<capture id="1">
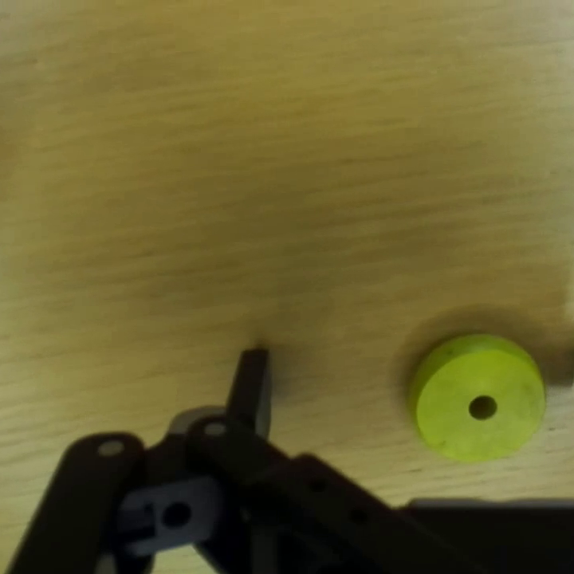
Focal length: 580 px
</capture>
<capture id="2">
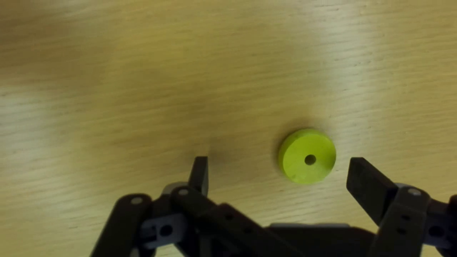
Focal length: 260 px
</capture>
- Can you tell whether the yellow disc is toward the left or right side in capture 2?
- Right
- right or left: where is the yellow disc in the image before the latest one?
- Right
